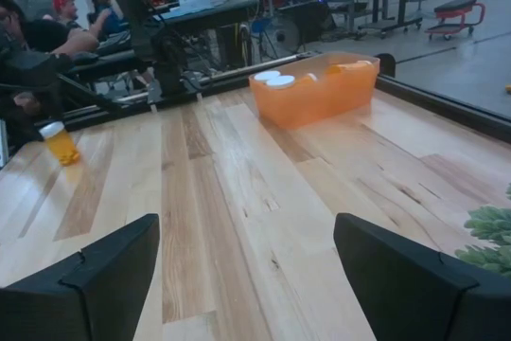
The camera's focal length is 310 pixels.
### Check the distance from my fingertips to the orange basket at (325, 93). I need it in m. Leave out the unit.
0.429

